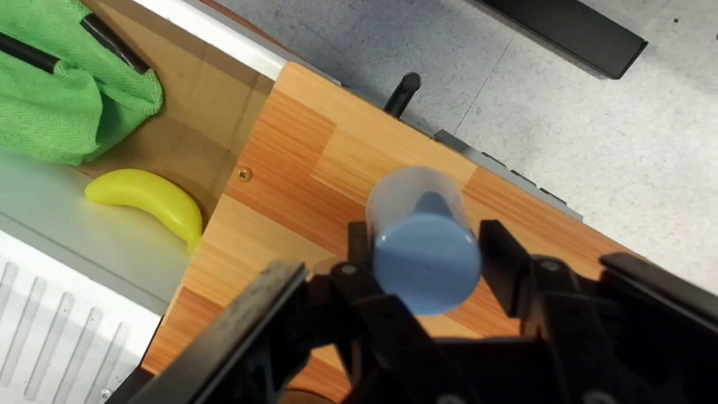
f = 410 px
From the camera, how far is point <571, 265>? (Unit: millimetres)
213 millimetres

What's the depth to point <105, 164>? (Unit: millimetres)
315 millimetres

Is point <598, 356> in excess of 100 millimetres from the lens?
no

Estimate depth: point <89, 172>. (Unit: millimetres)
317 millimetres

Is point <603, 223> farther from the camera than point <91, 62>, or is it the other way around?
point <603, 223>

How far does point <316, 256> lie from the point of view of this shot? (Unit: millimetres)
220 millimetres

I want to know how far point <91, 62> is from point <571, 265>. (Unit: millimetres)
333 millimetres

I want to know how far point <89, 172> is from point <598, 356>. (Unit: millimetres)
352 millimetres

